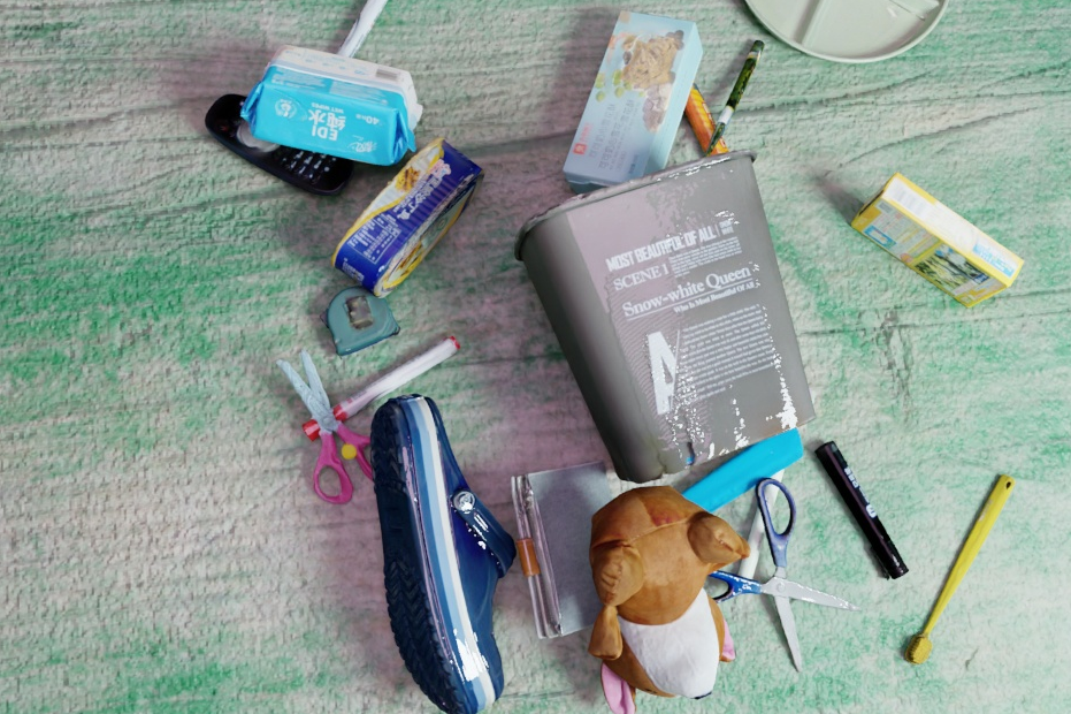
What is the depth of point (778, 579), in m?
0.889
